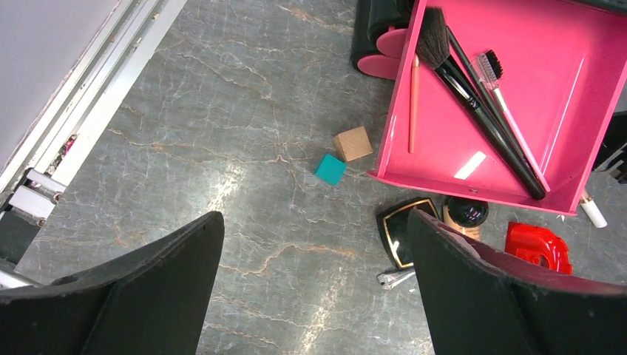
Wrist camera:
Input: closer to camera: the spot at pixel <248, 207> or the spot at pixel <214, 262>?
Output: The spot at pixel <214, 262>
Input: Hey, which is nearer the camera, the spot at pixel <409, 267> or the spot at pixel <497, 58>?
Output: The spot at pixel <497, 58>
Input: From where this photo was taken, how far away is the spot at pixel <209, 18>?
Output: Approx. 13.3 inches
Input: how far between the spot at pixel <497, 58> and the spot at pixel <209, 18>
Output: Approx. 11.1 inches
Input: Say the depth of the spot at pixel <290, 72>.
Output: Approx. 13.8 inches
